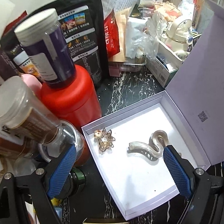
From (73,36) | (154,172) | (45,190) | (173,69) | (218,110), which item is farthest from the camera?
(173,69)

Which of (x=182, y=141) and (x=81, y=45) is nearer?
(x=81, y=45)

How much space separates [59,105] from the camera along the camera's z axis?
182 millimetres

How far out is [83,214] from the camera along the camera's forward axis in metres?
0.22

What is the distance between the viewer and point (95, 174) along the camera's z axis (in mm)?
266

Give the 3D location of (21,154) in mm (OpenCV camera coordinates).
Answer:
(-150, 69, 159)

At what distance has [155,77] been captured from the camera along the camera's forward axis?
0.37 meters

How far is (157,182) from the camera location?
242 millimetres

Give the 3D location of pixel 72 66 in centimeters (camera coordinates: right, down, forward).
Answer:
(-6.0, -6.8, 17.5)

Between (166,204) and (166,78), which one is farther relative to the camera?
(166,78)

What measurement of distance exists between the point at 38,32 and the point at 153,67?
336 millimetres

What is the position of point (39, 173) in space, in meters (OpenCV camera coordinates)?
(-0.049, 0.042, 0.067)

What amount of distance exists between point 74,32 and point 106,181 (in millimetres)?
302

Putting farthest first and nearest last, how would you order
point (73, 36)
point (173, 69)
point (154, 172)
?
point (173, 69) → point (154, 172) → point (73, 36)

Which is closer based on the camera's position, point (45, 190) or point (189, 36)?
point (45, 190)

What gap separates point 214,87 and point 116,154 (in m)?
0.25

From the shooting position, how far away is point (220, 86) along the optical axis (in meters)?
0.15

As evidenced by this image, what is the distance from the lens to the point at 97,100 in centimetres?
26.1

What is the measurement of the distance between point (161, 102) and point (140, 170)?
18.5 cm

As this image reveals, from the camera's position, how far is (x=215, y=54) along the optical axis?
14.2 centimetres

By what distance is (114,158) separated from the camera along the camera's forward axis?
27.6 centimetres

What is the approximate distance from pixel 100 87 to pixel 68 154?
0.29 meters

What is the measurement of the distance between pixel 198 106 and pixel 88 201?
0.32m
